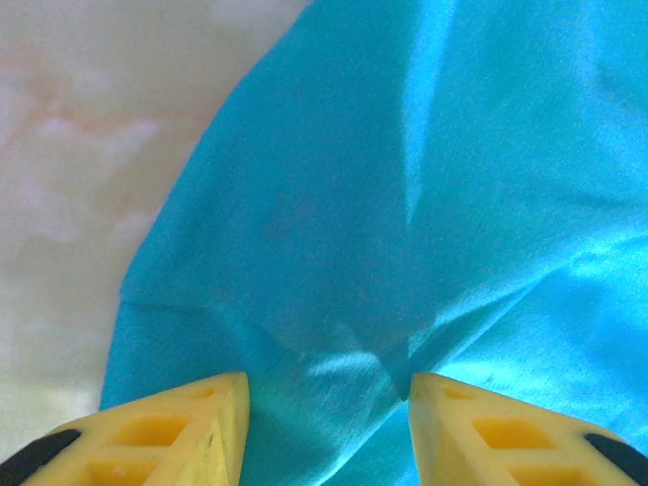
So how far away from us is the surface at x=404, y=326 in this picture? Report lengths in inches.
3.8 in
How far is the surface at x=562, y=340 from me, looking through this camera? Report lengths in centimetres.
10.7 cm
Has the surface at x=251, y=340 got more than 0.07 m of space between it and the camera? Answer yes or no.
yes
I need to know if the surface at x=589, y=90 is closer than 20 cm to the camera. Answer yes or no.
yes
